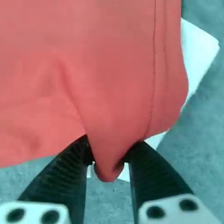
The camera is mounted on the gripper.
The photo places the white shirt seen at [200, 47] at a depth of 169 millimetres.
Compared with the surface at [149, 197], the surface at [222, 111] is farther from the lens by 163 millimetres.
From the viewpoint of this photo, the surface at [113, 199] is 251 millimetres away.
